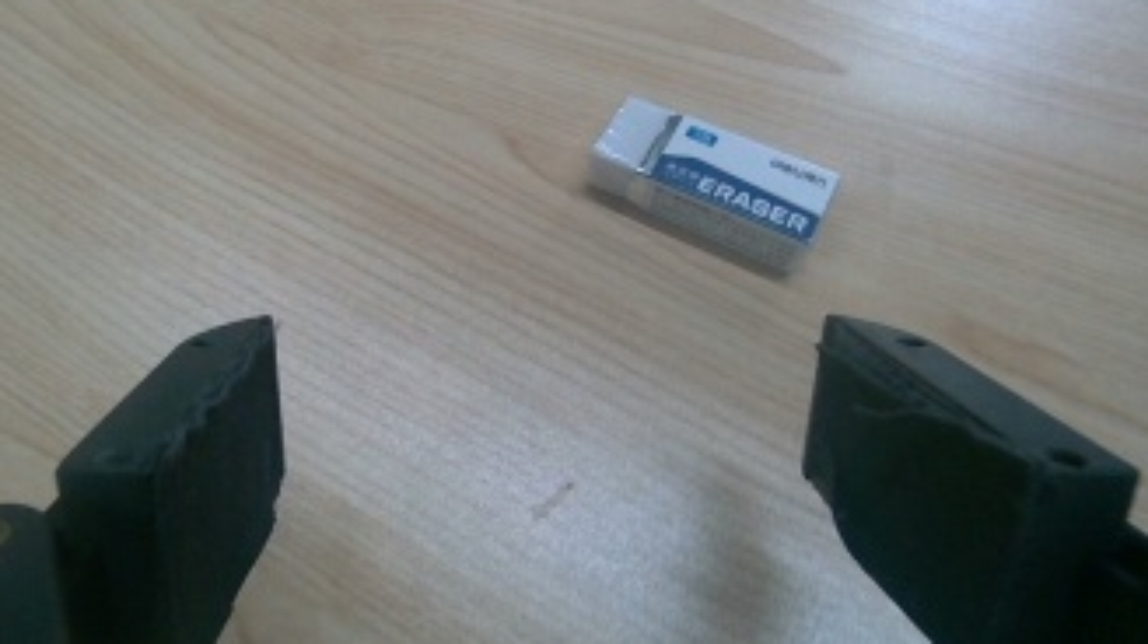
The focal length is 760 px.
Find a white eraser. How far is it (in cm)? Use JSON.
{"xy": [729, 187], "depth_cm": 13.7}
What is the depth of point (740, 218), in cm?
13.6
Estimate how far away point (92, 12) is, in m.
0.185
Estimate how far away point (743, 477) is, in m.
0.124
